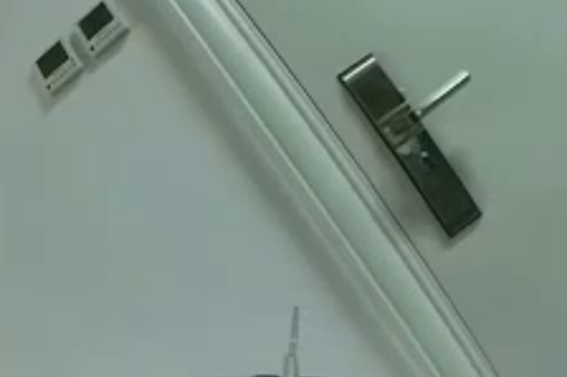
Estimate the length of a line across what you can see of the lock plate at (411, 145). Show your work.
Physical size ~ 33.1 cm
Edge pixels: (354, 63), (468, 227)
Size in pixels = sqrt((468 - 354)**2 + (227 - 63)**2) = 200 px
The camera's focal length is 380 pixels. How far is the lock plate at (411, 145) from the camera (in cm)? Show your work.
Distance = focal length * physical size / size in pixels = 380 * 33.1 / 200 = 62.9 cm
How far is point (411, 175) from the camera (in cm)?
60.7
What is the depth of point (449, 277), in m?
0.61
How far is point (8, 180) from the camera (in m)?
0.63
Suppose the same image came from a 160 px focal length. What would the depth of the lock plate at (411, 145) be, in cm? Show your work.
Distance = focal length * physical size / size in pixels = 160 * 33.1 / 200 = 26.5 cm
